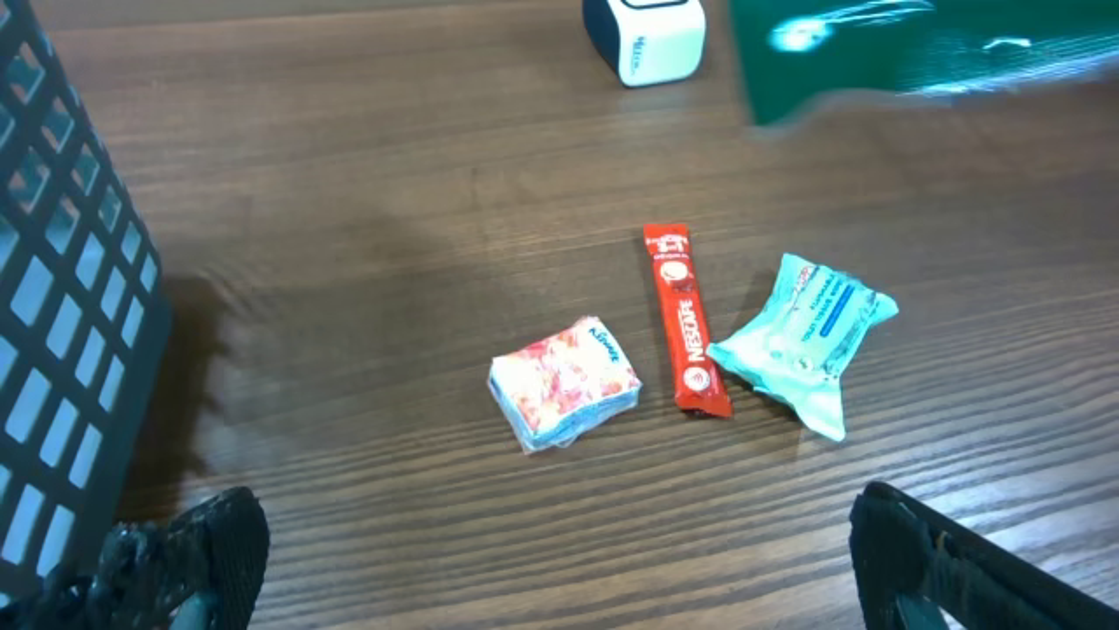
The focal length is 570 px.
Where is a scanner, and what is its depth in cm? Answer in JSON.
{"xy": [646, 37], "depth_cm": 50.2}
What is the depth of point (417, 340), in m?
0.35
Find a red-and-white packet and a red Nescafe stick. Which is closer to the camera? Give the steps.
Red-and-white packet: at (563, 384), depth ≈ 30.3 cm
Red Nescafe stick: at (682, 315), depth ≈ 35.3 cm
Depths: 30.3 < 35.3
Closer: red-and-white packet
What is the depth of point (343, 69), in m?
0.52
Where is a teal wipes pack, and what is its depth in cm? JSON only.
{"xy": [808, 329], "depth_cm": 32.9}
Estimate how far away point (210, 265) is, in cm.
37.4
